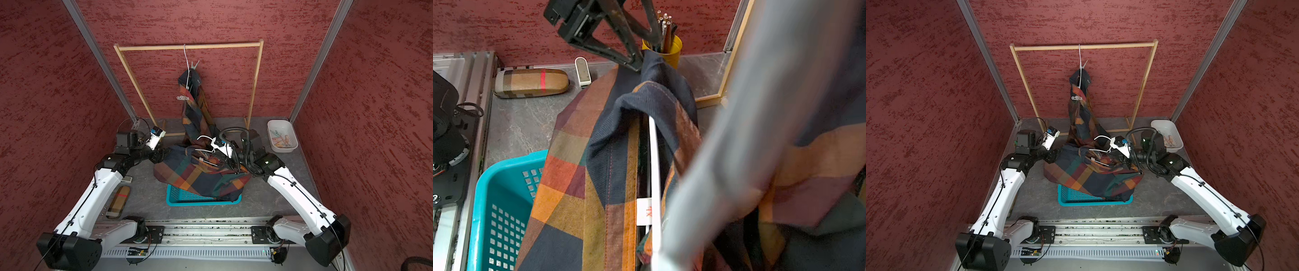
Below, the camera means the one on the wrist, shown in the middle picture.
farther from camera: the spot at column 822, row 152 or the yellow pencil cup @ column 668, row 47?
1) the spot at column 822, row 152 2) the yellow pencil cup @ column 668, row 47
2)
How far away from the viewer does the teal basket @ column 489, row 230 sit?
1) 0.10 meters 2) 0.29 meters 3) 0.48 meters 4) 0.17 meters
2)
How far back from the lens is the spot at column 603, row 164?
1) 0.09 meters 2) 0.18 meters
2)
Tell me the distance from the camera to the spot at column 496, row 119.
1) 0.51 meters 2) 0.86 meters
1)
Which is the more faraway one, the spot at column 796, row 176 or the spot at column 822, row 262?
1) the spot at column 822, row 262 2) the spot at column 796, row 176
1)
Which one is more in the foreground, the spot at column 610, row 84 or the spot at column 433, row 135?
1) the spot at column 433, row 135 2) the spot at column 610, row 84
2)
